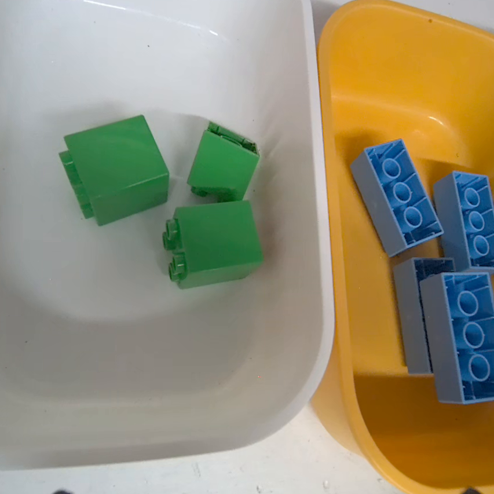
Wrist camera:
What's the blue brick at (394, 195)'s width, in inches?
1.5 in
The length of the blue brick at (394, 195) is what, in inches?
2.6 in
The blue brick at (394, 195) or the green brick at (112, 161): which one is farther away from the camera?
The blue brick
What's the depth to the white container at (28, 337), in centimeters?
18.5 cm
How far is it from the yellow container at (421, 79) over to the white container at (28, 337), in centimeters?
28.0 cm
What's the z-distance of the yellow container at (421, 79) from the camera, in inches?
10.5 in
